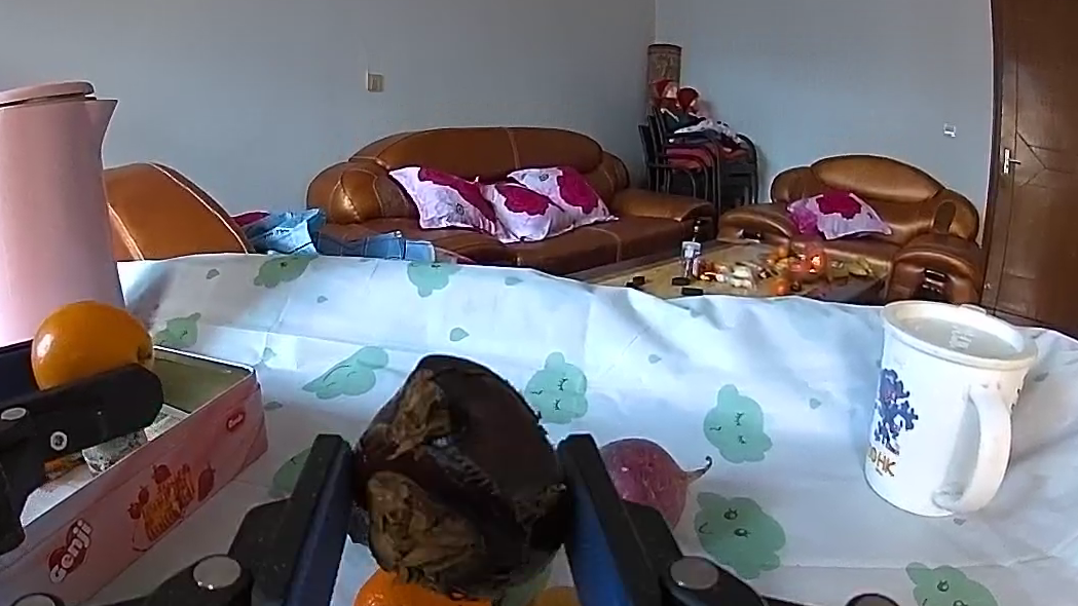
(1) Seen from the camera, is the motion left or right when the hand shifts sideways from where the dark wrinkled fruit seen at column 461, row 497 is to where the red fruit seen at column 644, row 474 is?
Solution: right
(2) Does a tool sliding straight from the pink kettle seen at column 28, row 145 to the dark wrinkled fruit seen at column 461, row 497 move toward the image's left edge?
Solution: no
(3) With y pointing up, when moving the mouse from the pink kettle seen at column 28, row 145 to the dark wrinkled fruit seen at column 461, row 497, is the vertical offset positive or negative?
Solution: negative
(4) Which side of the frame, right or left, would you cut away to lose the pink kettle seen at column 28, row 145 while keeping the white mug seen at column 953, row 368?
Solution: left
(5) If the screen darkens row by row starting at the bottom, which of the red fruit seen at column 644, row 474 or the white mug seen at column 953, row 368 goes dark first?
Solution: the red fruit
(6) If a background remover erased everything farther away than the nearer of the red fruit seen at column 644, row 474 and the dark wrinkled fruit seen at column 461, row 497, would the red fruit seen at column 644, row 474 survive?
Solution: no
